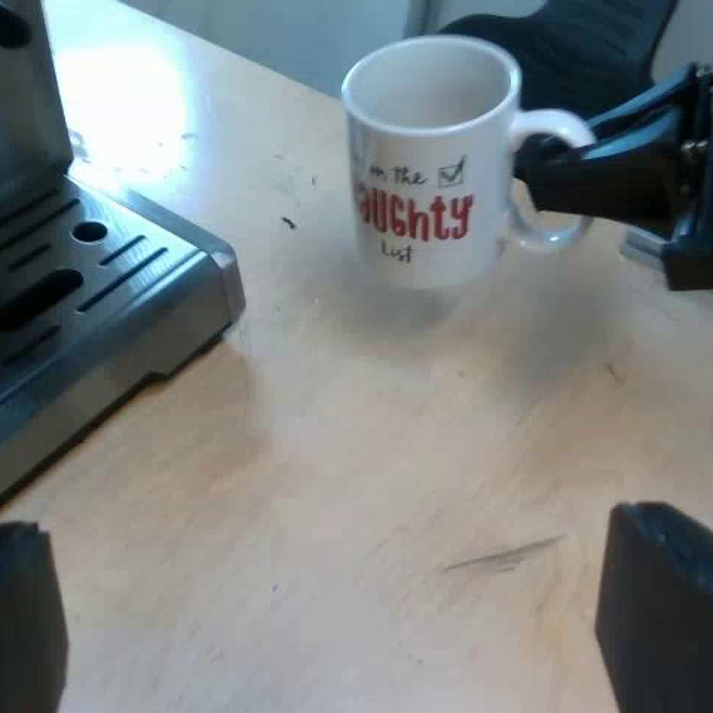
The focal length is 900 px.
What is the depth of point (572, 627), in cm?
41.7
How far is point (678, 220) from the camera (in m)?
0.359
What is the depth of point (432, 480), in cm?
46.7
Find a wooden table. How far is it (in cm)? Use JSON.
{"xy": [383, 477], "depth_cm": 46.5}
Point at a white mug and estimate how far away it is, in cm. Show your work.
Position in the image: (428, 165)
Opposite edges: (458, 36), (481, 272)
Apparent span = √((481 - 458)² + (272 - 36)²) = 237 px
Real span ≈ 11.6 cm
Distance from the camera = focal length · real span / apparent span = 900 · 11.6 / 237 = 44.1 cm
